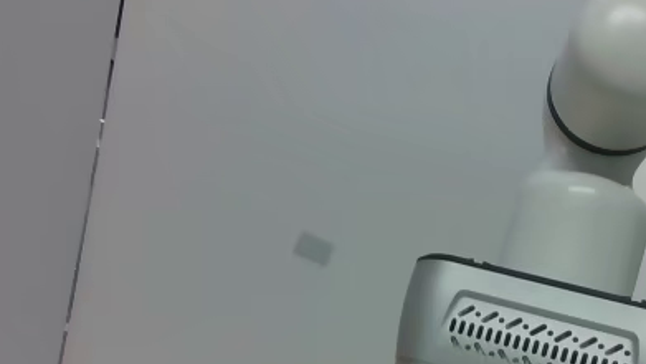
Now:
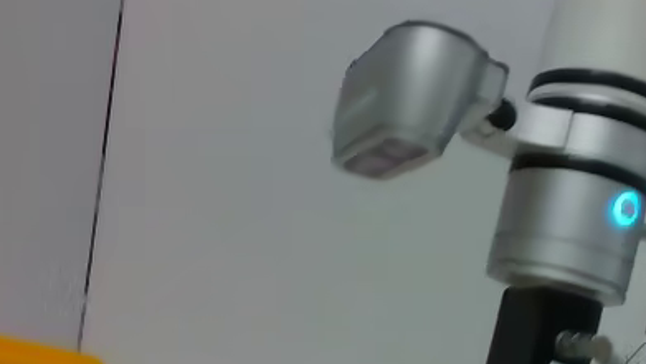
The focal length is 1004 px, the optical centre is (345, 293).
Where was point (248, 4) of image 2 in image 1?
[222, 130]
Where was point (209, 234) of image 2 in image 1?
[177, 346]
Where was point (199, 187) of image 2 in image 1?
[169, 301]
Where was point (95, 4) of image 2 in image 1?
[75, 126]
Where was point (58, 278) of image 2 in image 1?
out of view
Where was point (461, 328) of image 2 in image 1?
out of view
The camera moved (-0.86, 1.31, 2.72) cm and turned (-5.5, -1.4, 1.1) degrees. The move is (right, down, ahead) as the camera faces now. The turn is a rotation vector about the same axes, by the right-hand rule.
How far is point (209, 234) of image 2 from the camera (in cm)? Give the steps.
In image 1: (177, 346)
Lens distortion: small
With the camera's turn undone = (177, 346) rotated by (5.5, 1.4, -1.1) degrees = (202, 252)
Parallax in y = 252 − 234 = 18 px
Pixels from centre = 252 − 293 = -41 px
Depth = (focal length × move down − pixels from centre × move ahead) ÷ parallax = (1004 × 1.31 − (-41) × 2.72) ÷ 18 = (1315.24 − (-111.52)) ÷ 18 = 1426.76 ÷ 18 = 79.3 cm
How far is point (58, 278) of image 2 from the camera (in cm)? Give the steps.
In image 1: out of view, so can't triangulate
Depth by eye ≈ 82.7 cm
